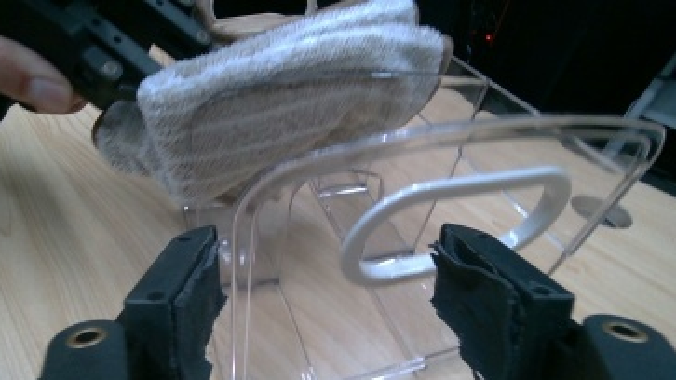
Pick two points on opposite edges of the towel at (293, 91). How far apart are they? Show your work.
Actual size ≈ 17.1 cm
Edge pixels: (111, 165), (438, 33)
Apparent size = sqrt((438 - 111)^2 + (165 - 33)^2) = 353 px
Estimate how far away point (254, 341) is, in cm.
21.7
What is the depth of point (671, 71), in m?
1.48
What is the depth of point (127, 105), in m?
0.19
